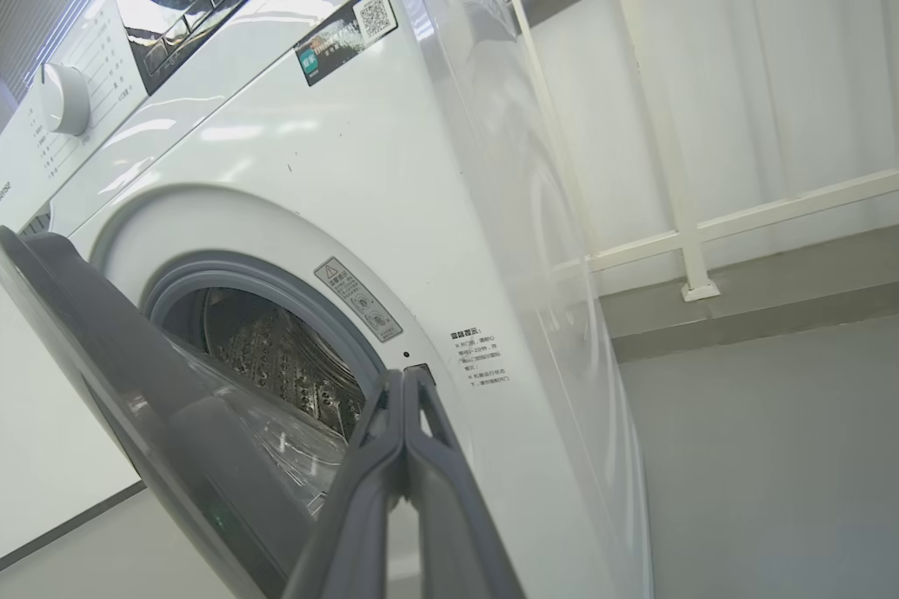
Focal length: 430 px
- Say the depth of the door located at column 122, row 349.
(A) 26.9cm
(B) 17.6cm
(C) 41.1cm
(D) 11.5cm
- B
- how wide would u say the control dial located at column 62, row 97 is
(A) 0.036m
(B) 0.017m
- A
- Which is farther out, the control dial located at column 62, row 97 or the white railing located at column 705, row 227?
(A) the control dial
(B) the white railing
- B
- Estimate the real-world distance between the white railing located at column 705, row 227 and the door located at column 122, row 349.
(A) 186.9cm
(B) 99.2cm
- B
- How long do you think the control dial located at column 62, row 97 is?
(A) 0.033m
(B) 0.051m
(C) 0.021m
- B
